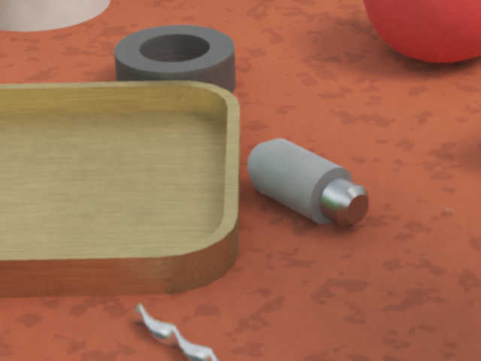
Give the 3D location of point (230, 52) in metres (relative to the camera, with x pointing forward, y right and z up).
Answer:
(0.681, -0.005, 0.057)

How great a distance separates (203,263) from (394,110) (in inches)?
6.39

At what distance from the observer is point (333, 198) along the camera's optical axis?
22.25 inches

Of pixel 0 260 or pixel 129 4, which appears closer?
pixel 0 260

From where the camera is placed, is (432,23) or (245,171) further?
(432,23)

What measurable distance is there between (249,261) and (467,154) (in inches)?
4.75

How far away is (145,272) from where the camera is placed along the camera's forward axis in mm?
536

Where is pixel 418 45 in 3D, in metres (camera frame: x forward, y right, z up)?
(0.686, 0.080, 0.061)

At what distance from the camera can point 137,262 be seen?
53.4cm

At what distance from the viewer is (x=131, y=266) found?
1.755 feet

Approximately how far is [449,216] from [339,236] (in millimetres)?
45

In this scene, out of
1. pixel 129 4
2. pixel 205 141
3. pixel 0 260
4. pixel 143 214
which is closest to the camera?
pixel 0 260

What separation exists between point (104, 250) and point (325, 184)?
8.6 cm

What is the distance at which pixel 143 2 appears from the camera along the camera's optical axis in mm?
788

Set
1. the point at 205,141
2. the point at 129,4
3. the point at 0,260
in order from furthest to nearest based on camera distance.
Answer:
the point at 129,4
the point at 205,141
the point at 0,260

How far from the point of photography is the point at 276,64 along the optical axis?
71.5cm

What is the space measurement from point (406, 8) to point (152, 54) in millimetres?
118

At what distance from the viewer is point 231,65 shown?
68.2 centimetres

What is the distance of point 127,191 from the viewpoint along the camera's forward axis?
1.976 feet

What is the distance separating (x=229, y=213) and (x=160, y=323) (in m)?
0.061

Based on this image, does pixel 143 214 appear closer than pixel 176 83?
Yes

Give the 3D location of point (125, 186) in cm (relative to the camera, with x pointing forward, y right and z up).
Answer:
(60.6, -4.6, -0.3)

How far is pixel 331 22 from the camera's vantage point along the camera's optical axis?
75.8cm
